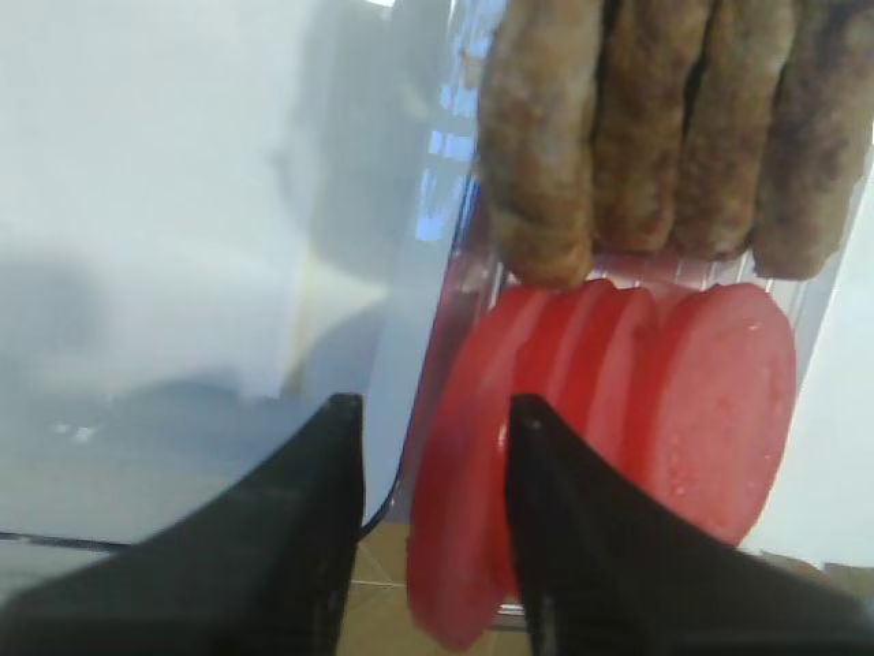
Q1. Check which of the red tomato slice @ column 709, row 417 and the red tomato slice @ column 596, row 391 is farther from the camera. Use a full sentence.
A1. In this photo, of the red tomato slice @ column 709, row 417 and the red tomato slice @ column 596, row 391, the more distant one is the red tomato slice @ column 709, row 417.

